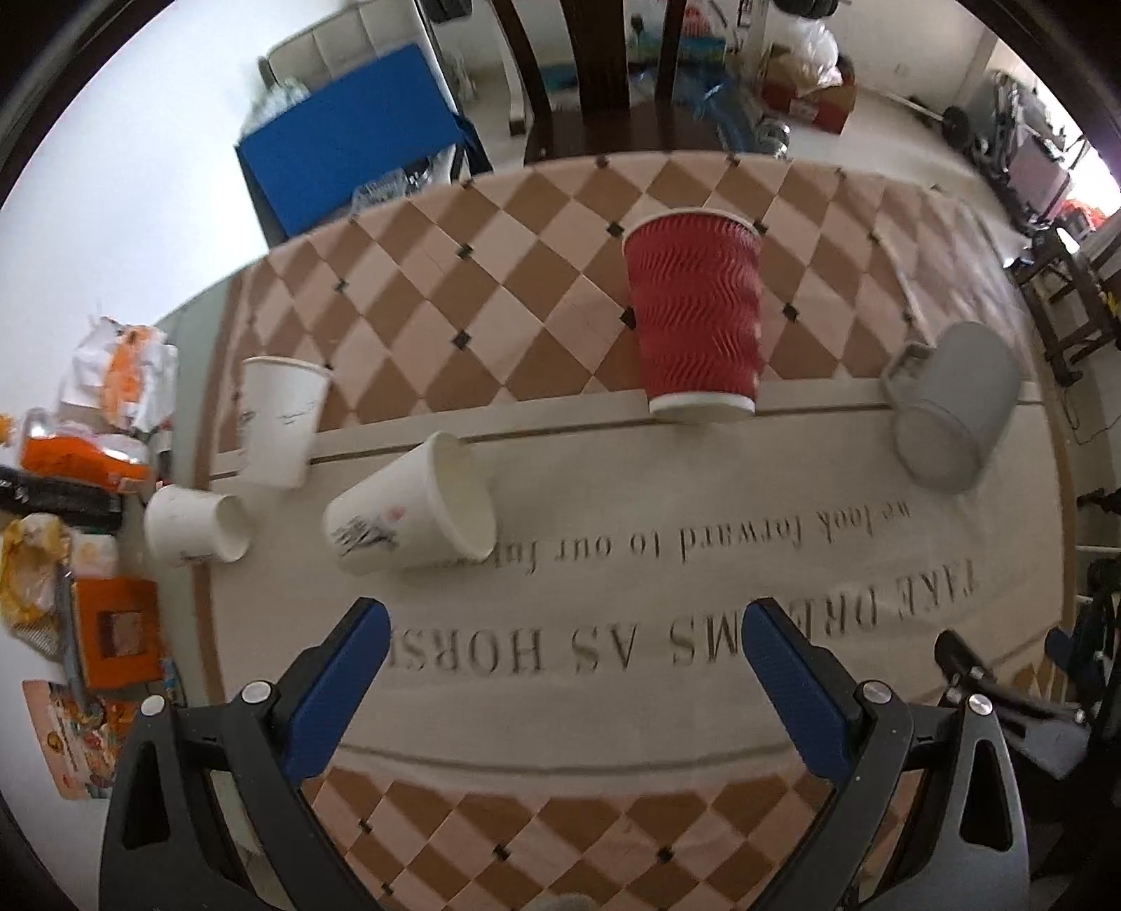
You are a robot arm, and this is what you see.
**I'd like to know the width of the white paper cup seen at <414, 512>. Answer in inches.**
2.4

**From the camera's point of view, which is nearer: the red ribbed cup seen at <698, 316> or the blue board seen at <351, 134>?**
red ribbed cup

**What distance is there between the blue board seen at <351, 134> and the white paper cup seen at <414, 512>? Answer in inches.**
35.5

